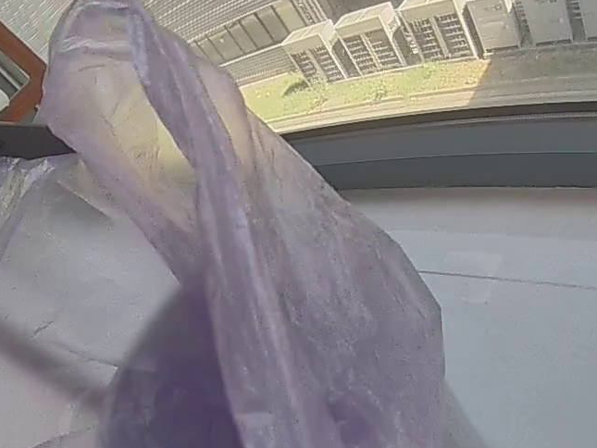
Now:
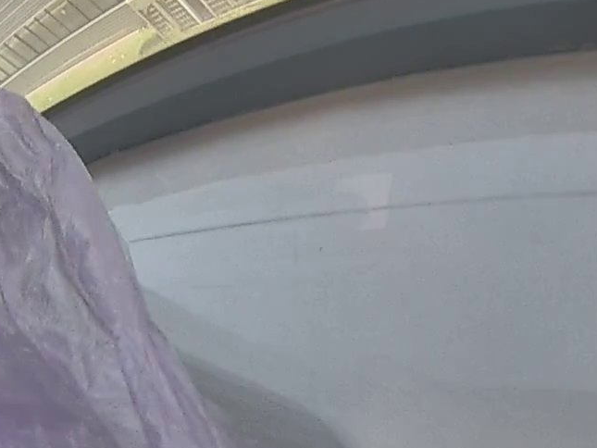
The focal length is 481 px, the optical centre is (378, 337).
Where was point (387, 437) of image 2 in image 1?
[519, 444]
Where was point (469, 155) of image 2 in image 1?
out of view
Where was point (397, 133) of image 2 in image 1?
[557, 230]
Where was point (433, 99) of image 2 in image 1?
[587, 210]
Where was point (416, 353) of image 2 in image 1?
[550, 389]
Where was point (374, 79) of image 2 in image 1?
[543, 184]
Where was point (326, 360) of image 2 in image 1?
[481, 383]
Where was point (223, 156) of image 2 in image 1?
[413, 218]
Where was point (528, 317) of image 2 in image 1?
out of view
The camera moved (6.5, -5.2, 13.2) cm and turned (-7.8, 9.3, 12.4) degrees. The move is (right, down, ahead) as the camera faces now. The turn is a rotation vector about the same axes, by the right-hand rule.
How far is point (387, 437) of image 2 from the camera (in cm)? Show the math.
Match in image 1: (519, 444)
Lens distortion: small
Without the rotation = (519, 444) rotated by (7.8, -9.3, -12.4) degrees = (448, 352)
Shift in y = 352 - 437 = -85 px
Pixels from centre = 352 - 337 = 15 px
Depth = (focal length * move down - pixels from centre * move ahead) / shift = (481 * (-5.2) - 15 * 13.2) / (-85) = (-2501.2 - 198) / (-85) = -2699.2 / (-85) = 31.8 cm
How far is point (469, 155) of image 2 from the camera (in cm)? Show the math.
Match in image 1: out of view, so can't triangulate
Estimated depth ~ 36.1 cm
